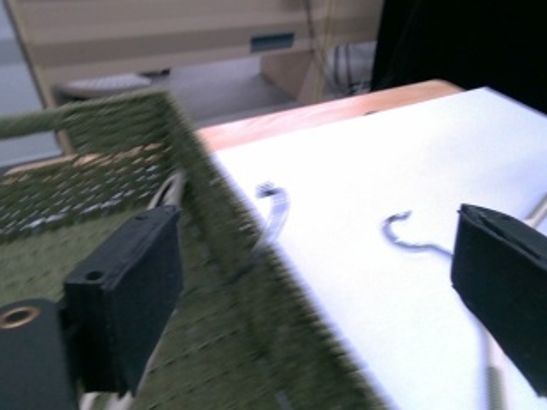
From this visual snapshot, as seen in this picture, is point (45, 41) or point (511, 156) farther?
point (45, 41)

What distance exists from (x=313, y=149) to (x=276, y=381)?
31.6cm

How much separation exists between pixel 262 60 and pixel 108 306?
2266 millimetres

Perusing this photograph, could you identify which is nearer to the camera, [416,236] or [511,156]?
[416,236]

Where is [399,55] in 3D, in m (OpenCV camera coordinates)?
(0.489, -0.582, 1.431)

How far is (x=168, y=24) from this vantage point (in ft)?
4.39

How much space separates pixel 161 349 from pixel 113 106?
0.671 feet

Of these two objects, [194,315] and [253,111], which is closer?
[194,315]

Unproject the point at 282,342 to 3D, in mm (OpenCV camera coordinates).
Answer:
(6, 83, 223)

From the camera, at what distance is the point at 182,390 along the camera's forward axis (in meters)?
0.25

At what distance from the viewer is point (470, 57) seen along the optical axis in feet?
3.94

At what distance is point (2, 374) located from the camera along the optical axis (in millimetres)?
50

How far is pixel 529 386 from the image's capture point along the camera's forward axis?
0.27m

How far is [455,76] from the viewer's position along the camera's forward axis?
129.0cm

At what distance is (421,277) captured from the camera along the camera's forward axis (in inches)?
13.39

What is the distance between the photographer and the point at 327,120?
605 millimetres

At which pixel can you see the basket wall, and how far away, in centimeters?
(258, 257), 21.3 centimeters

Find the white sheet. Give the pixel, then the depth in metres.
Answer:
(395,308), 0.313 metres

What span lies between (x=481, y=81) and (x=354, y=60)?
3.350ft
